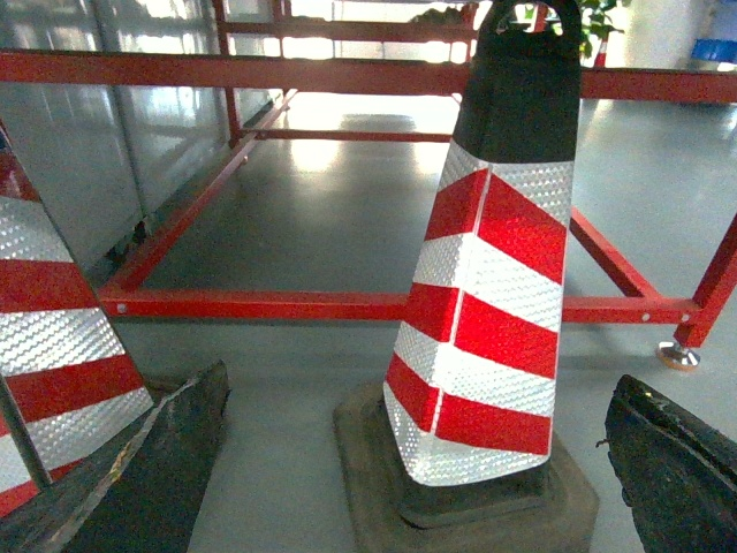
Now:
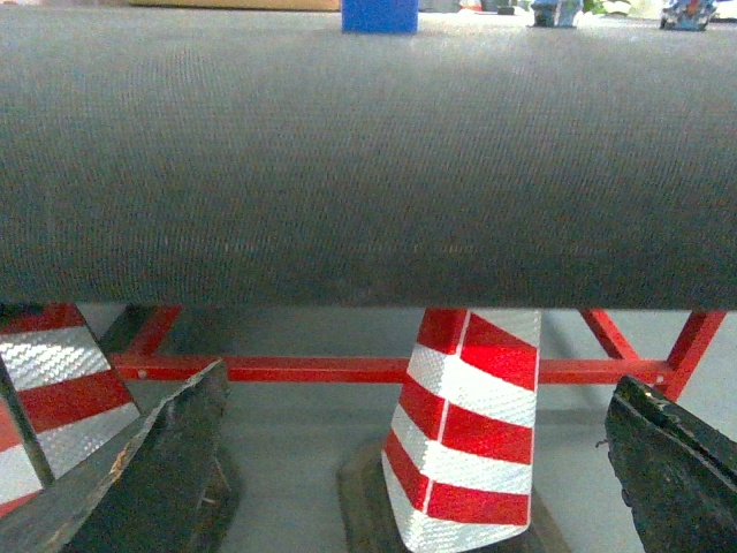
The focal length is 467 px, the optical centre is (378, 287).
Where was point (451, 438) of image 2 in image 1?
[466, 339]
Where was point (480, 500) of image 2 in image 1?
[497, 420]
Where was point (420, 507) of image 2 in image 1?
[428, 427]
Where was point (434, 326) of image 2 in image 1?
[446, 210]
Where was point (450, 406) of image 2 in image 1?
[465, 297]
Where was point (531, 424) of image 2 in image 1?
[556, 327]
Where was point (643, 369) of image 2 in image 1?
[665, 307]
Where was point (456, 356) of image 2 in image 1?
[473, 234]
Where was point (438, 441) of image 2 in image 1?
[450, 343]
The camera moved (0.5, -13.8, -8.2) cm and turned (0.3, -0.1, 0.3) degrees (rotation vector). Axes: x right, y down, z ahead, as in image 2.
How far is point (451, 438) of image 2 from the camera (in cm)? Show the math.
Match in image 1: (466, 339)
Lens distortion: small
Without the rotation = (466, 339) rotated by (-0.3, 0.1, -0.3) degrees = (467, 341)
Parallax in y = 341 − 438 = -97 px
Pixels from centre = 341 − 287 = 54 px
Depth = (focal length × move down − pixels from centre × move ahead) ÷ parallax = (467 × (-13.8) − 54 × (-8.2)) ÷ (-97) = (-6444.6 − (-442.8)) ÷ (-97) = -6001.8 ÷ (-97) = 61.9 cm
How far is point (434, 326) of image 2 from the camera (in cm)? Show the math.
Match in image 1: (446, 210)
Lens distortion: small
Without the rotation = (446, 210) rotated by (-0.3, 0.1, -0.3) degrees = (446, 212)
Parallax in y = 212 − 326 = -114 px
Pixels from centre = 212 − 287 = -75 px
Depth = (focal length × move down − pixels from centre × move ahead) ÷ parallax = (467 × (-13.8) − (-75) × (-8.2)) ÷ (-114) = (-6444.6 − 615) ÷ (-114) = -7059.6 ÷ (-114) = 61.9 cm
